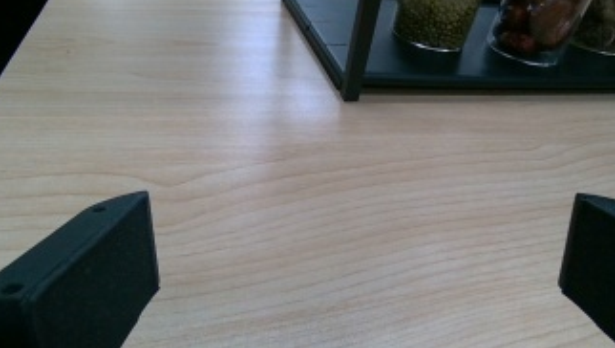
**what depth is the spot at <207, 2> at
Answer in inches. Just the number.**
15.0

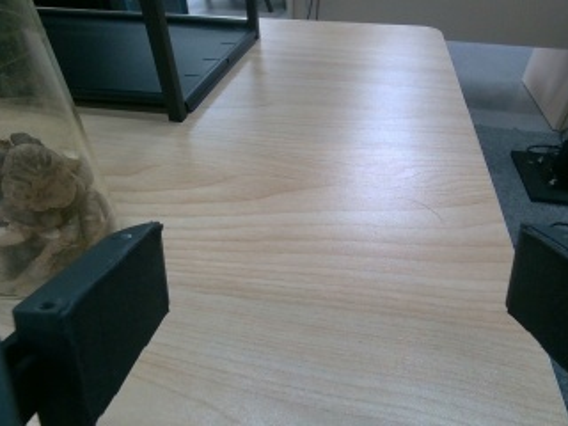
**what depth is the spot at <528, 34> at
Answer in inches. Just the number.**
54.1

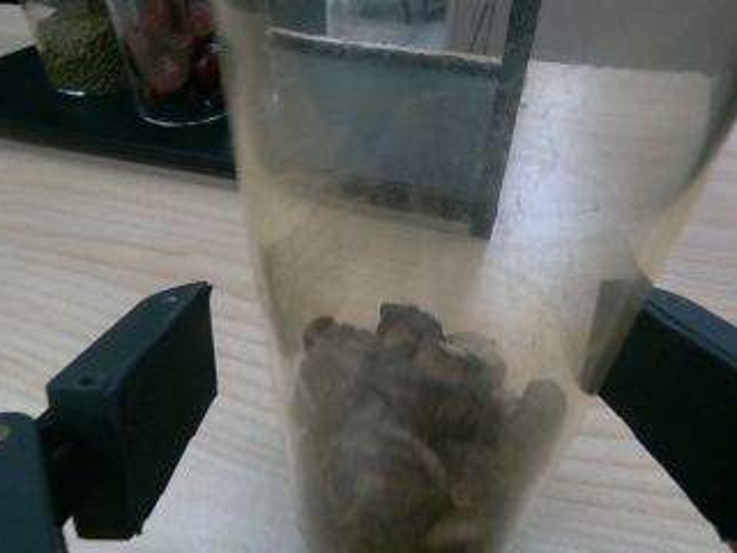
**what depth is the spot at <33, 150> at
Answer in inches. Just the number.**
11.4

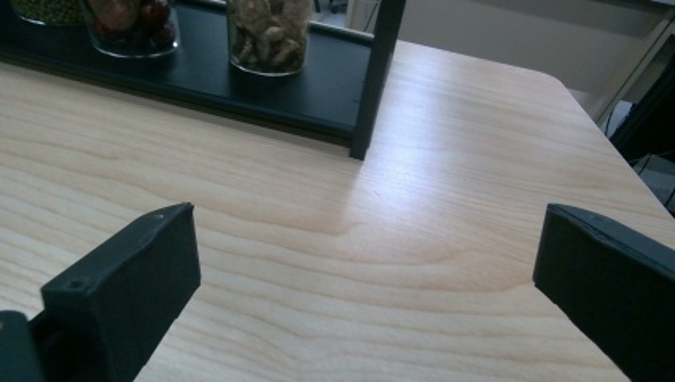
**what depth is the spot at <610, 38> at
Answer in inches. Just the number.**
51.0

